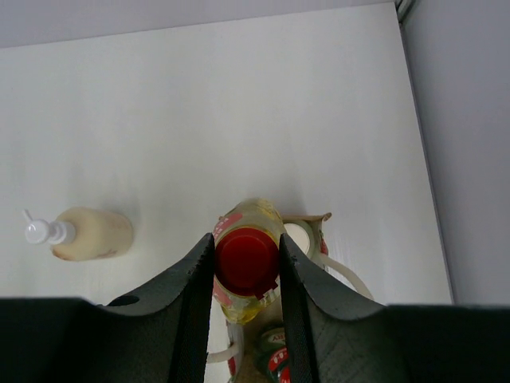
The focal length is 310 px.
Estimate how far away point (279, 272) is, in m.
0.133
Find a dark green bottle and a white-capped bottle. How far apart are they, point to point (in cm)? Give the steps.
Dark green bottle: pixel (269, 350), depth ~ 38.5 cm
White-capped bottle: pixel (84, 233), depth ~ 42.3 cm
Gap across the image ~ 28.8 cm
Depth gap = 42.3 - 38.5 = 3.8 cm
Distance = sqrt(gap across the image**2 + depth gap**2) = sqrt(28.8**2 + 3.8**2) = 29.0 cm
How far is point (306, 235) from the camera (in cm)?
37.7
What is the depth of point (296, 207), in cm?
54.2
